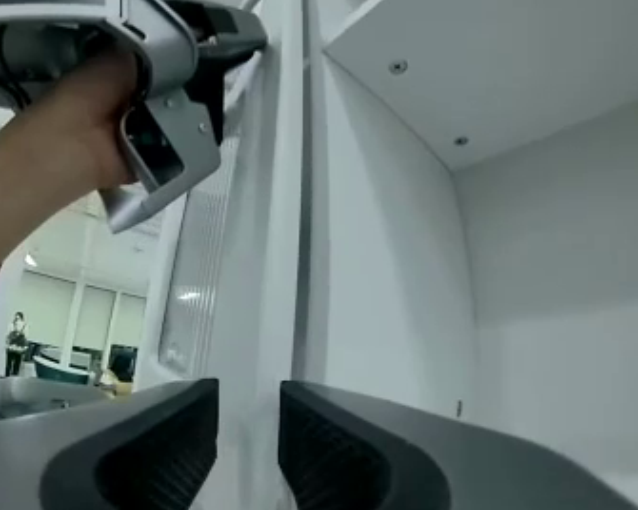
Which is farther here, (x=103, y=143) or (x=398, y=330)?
(x=398, y=330)

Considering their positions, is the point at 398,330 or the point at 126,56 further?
the point at 398,330

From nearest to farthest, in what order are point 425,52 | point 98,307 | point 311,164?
point 311,164 < point 425,52 < point 98,307

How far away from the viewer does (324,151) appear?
0.560ft

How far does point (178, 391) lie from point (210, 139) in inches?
4.87

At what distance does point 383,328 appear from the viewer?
0.17m

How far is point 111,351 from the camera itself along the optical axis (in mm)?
4467

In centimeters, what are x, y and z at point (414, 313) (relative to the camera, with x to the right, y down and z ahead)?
(6.8, 4.1, 20.7)

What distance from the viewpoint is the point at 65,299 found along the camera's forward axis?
156.49 inches

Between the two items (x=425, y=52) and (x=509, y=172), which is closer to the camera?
(x=425, y=52)

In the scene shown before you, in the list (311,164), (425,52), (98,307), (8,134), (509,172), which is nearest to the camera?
(8,134)

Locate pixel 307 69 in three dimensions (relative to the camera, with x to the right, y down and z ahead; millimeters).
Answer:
(-3, -140, 197)

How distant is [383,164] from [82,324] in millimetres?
6056

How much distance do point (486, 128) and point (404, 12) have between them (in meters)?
0.16

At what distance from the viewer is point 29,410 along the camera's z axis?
534mm

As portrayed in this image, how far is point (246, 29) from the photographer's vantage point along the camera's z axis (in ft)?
0.52

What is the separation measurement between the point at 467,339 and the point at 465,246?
10.6 cm

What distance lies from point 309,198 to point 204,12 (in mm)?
128

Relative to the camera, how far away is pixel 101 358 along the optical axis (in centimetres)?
439.3

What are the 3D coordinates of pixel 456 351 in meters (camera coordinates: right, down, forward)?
(0.126, 0.086, 0.256)

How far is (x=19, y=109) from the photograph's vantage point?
0.09 meters

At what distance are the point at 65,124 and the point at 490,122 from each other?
0.36m

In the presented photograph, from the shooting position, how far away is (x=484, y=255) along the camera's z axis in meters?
0.32
